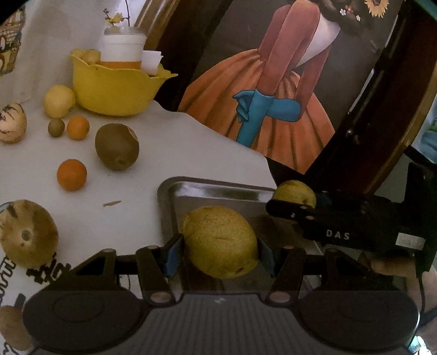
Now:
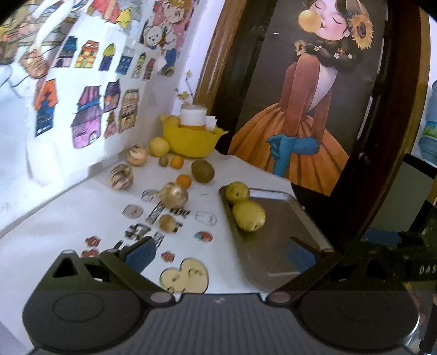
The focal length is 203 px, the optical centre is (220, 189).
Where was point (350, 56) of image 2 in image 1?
[358, 18]
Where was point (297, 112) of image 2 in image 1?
[281, 66]
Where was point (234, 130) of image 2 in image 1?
[191, 78]
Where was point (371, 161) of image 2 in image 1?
[361, 143]
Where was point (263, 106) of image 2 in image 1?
[235, 50]
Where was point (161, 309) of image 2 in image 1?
on the gripper
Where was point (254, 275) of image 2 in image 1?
out of view
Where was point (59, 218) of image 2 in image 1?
out of view
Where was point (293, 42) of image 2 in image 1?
out of view
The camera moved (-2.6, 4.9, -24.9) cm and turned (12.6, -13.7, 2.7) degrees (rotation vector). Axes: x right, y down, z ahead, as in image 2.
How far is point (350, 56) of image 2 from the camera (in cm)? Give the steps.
Same point in image 1: (358, 18)
Lens distortion: too large to triangulate
Depth ≈ 66.6 cm
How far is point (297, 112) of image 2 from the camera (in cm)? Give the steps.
Same point in image 1: (281, 66)
Lens distortion: too large to triangulate
Depth ≈ 83.8 cm
